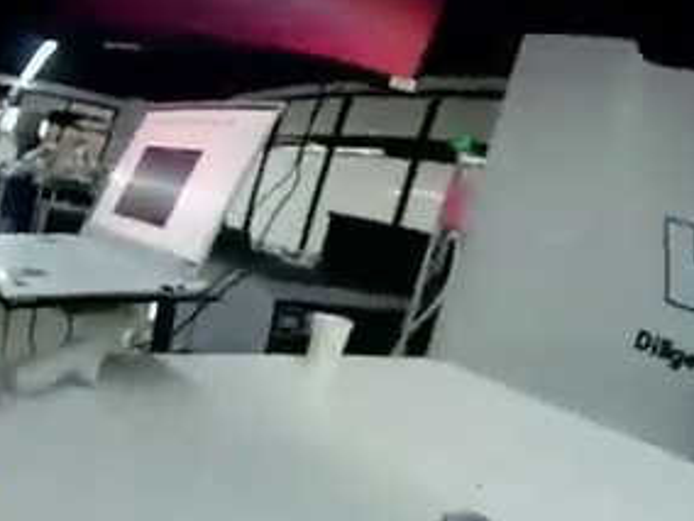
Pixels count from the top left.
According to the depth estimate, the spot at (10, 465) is 13.5 inches from the camera.
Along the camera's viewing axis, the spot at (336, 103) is 204.3 inches out.
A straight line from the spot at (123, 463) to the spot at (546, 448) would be 23.8 inches long.
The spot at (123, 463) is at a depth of 15.9 inches.
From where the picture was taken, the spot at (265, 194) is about 222.2 inches away.
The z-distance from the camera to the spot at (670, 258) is 101.6 inches.
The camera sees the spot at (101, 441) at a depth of 17.0 inches.
